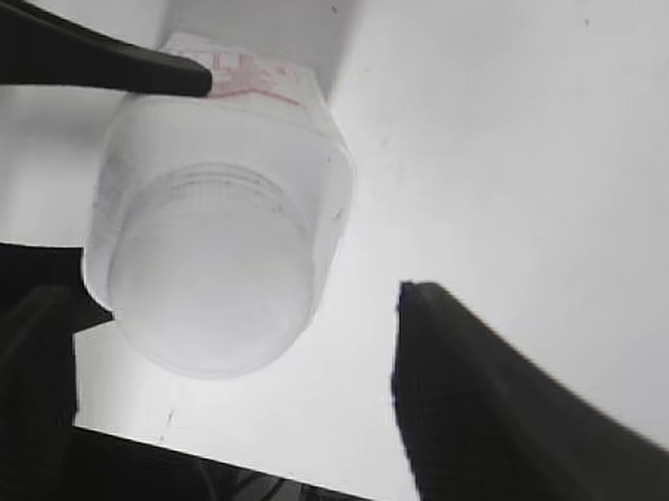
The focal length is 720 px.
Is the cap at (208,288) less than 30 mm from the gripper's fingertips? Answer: yes
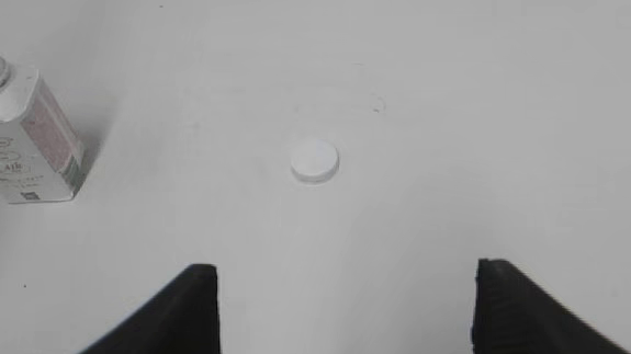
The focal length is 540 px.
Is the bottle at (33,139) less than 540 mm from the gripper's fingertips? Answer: yes
